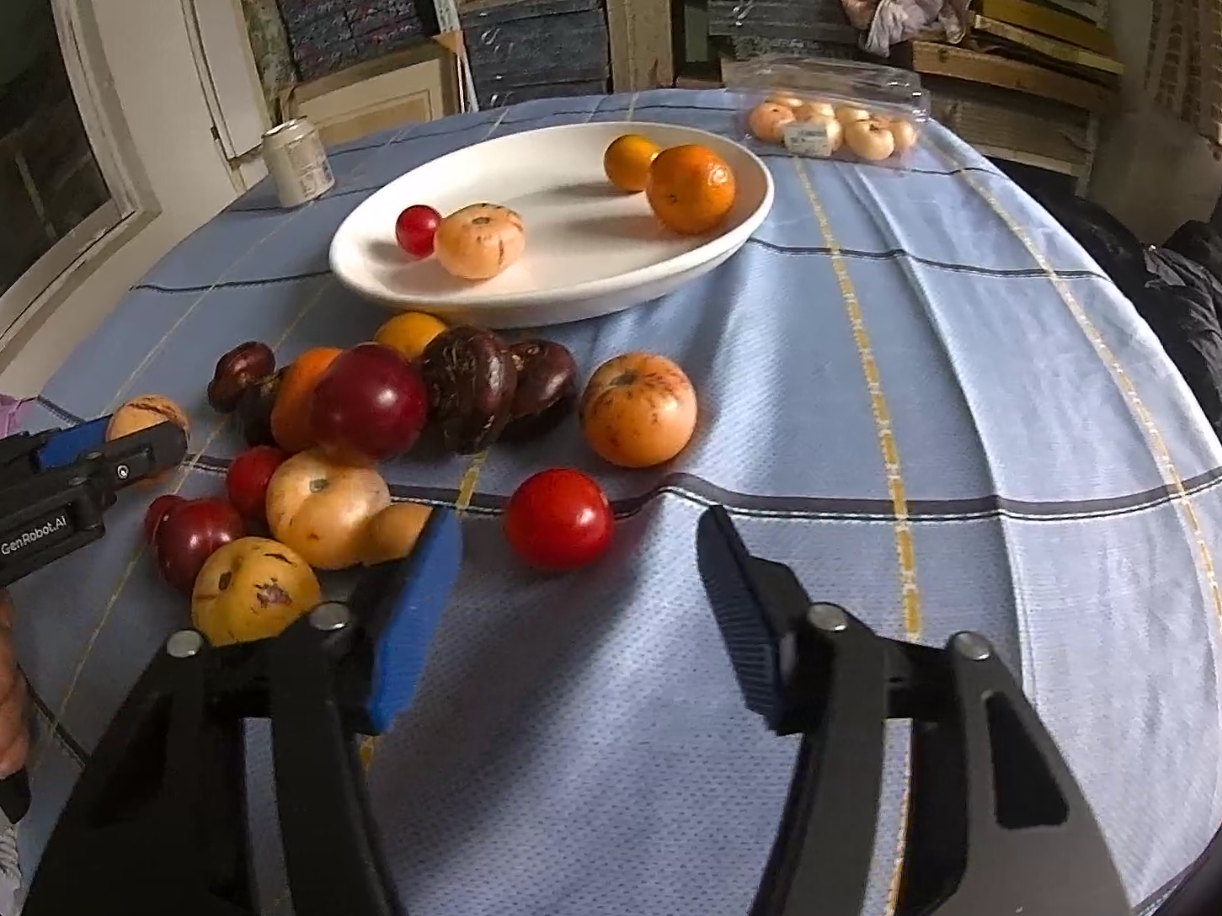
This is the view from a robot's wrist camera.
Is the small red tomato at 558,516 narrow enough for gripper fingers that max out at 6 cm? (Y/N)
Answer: Y
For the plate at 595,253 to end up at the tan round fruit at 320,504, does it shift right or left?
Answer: left
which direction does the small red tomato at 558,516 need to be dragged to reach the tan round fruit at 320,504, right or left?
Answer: left
